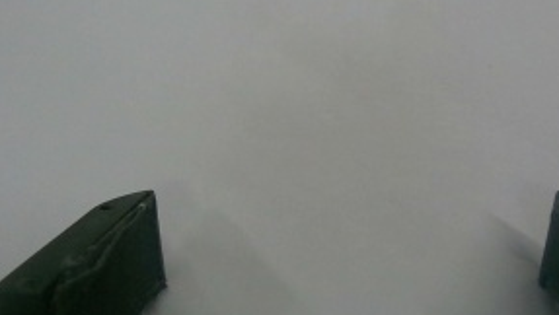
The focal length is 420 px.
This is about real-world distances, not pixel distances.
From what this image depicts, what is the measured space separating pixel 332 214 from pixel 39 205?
8.1 centimetres

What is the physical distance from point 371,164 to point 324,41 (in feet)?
0.16

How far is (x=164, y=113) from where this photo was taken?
0.448 ft

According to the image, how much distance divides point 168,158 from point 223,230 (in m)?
0.03

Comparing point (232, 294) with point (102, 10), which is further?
point (102, 10)

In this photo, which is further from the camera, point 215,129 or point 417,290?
point 215,129

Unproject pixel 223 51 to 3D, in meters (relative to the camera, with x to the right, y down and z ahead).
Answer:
(-0.019, -0.036, 0.148)

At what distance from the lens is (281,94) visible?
138mm

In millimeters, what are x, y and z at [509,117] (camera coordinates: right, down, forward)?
(73, -13, 129)

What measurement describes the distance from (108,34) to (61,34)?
0.053ft

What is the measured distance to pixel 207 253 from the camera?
113 millimetres

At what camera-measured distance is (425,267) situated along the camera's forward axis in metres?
0.11

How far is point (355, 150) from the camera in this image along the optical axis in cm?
12.6

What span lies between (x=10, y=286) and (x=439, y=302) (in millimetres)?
91

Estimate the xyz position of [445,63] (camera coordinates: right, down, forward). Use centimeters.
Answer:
(5.6, -3.2, 14.0)

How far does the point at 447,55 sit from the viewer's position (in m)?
0.14

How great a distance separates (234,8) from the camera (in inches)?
6.17

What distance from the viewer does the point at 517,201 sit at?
11.6cm

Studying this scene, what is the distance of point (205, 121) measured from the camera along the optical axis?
134 mm
